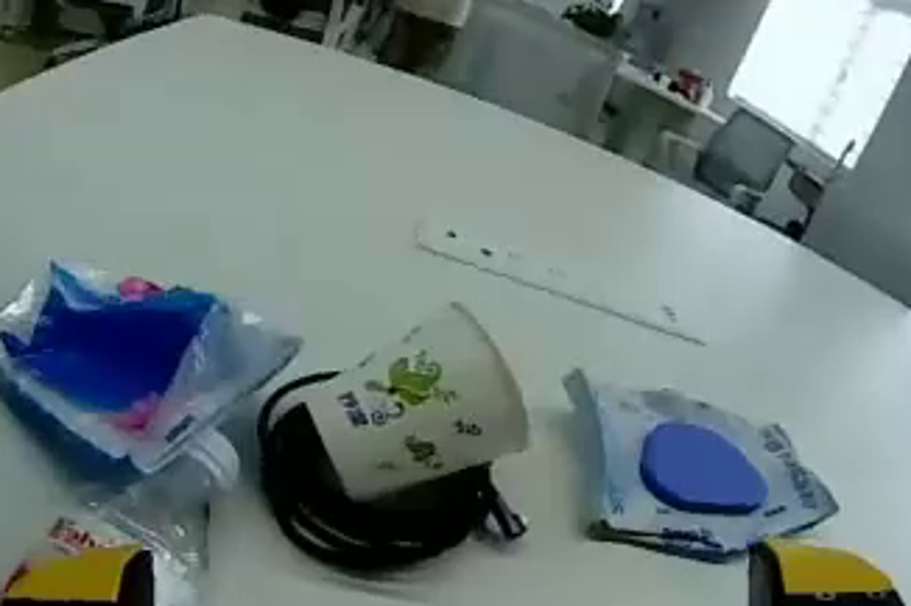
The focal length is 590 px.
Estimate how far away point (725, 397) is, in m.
0.461
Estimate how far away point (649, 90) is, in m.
3.399
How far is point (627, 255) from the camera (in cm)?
63.8
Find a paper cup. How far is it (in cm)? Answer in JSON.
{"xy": [428, 406], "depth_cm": 22.9}
